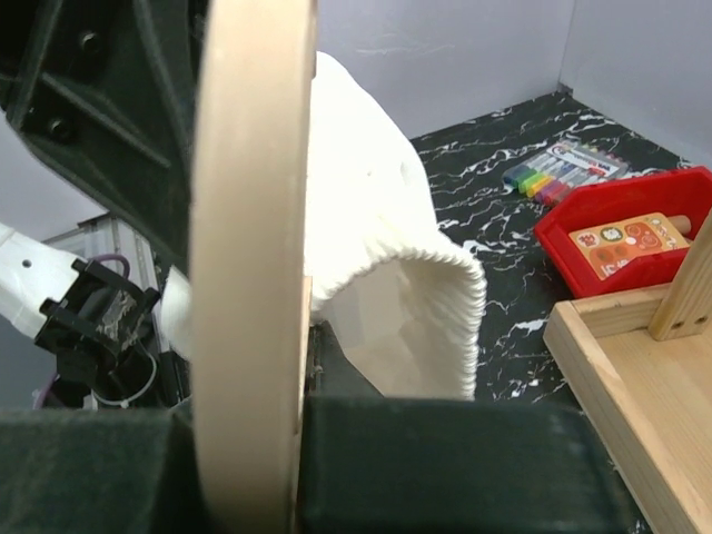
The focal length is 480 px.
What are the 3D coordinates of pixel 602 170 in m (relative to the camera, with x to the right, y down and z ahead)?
(0.323, -0.127, 0.658)

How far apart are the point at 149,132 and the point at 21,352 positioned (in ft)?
1.74

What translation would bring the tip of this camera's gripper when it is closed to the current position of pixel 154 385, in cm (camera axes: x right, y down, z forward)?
(-18.2, 9.8, 31.4)

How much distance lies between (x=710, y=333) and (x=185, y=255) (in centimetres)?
51.6

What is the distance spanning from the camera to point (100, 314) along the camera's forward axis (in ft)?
1.26

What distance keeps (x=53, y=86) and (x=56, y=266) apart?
297 mm

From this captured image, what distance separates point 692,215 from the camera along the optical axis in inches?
21.94

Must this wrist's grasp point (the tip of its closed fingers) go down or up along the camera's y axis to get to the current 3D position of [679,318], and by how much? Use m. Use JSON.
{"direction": "down", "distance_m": 0.027}

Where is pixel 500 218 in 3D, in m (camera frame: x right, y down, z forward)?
(0.181, -0.061, 0.625)

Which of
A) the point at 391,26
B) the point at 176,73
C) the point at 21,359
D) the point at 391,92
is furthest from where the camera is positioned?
the point at 391,92

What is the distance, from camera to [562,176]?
65.9 cm

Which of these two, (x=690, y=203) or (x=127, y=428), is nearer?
(x=127, y=428)

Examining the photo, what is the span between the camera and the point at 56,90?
138mm

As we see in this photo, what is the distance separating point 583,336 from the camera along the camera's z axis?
1.402 ft

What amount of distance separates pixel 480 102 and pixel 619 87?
20.5 centimetres

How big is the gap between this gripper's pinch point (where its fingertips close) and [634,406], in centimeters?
34.0

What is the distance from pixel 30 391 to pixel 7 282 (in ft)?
0.66

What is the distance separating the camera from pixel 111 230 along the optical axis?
0.68m

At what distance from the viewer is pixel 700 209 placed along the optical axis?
0.55 meters

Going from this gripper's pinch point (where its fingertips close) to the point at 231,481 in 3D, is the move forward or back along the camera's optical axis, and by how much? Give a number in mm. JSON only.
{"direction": "back", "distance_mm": 105}

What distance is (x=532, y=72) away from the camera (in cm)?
84.1

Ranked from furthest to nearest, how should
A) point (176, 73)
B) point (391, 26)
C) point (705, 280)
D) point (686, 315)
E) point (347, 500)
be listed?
1. point (391, 26)
2. point (686, 315)
3. point (705, 280)
4. point (176, 73)
5. point (347, 500)

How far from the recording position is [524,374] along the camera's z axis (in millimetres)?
465

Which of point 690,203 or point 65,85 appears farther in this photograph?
point 690,203

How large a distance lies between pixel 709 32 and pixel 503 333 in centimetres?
47.9

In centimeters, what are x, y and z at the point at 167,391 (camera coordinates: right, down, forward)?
(-19.0, 12.4, 46.9)
